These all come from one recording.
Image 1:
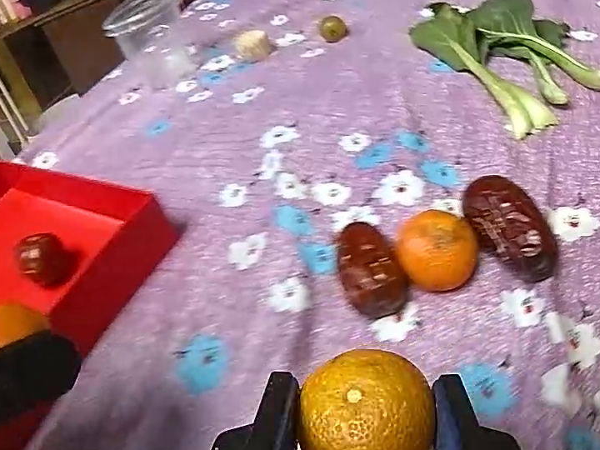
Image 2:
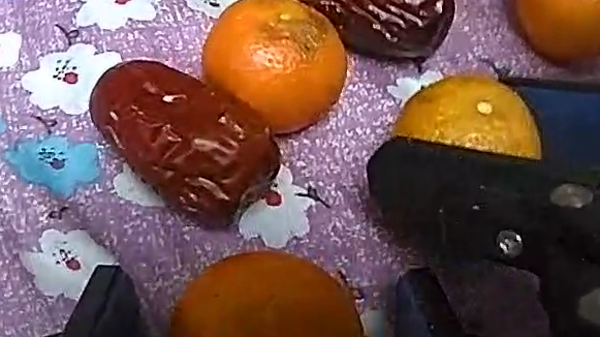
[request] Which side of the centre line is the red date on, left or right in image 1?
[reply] right
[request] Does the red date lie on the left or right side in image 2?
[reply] left
